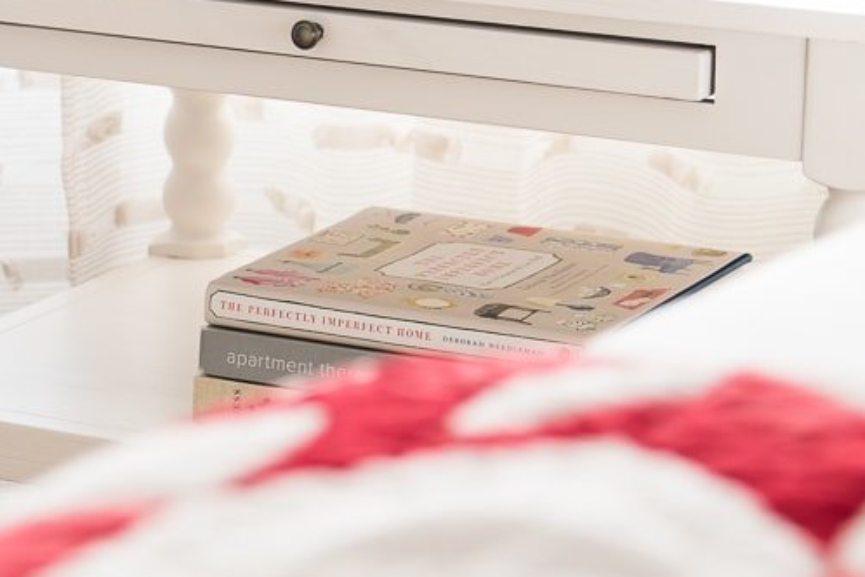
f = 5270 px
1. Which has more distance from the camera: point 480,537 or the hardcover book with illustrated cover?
hardcover book with illustrated cover
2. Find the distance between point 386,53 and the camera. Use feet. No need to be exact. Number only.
8
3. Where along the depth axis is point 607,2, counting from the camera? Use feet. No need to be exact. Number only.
8
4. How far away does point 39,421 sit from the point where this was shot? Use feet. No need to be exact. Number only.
8
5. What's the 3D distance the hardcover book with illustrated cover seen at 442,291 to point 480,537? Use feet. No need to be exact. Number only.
4
